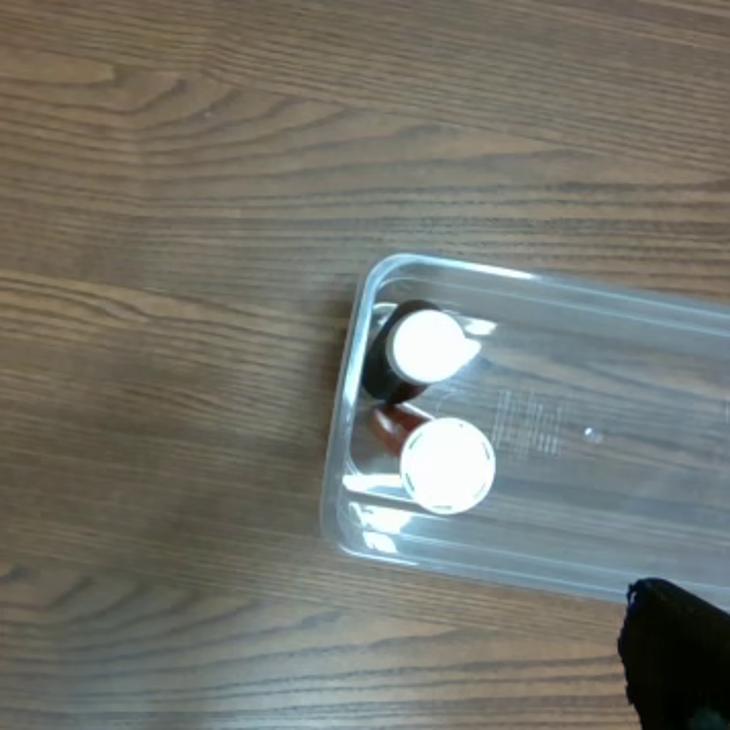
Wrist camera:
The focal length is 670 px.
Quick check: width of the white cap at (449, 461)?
about 34 millimeters

